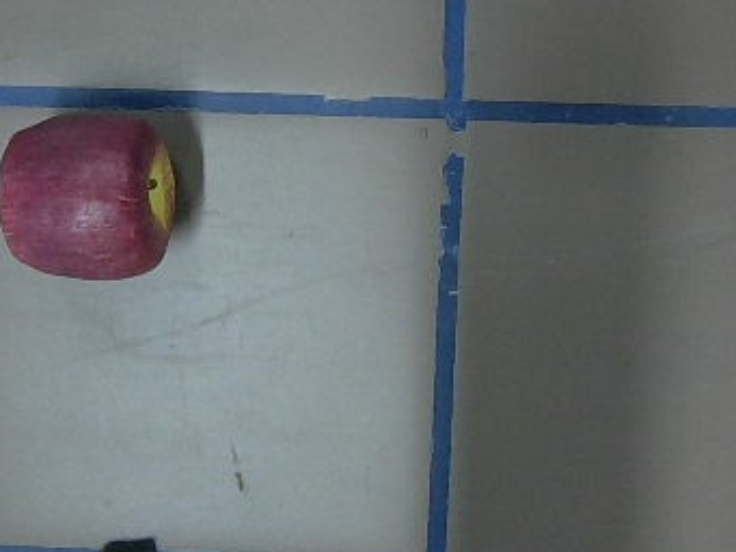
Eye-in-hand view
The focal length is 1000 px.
**Estimate the camera's range to the spot at pixel (350, 443). Reply in plain English.**
Measured from the camera, the spot at pixel (350, 443) is 51.8 centimeters away.

**what depth is the spot at pixel (549, 195) at
Reply in plain English.**
The spot at pixel (549, 195) sits 48.6 centimeters from the camera.

**The spot at pixel (186, 473) — depth? Reply in plain English.**
From the look of it, the spot at pixel (186, 473) is 52.4 centimeters from the camera.

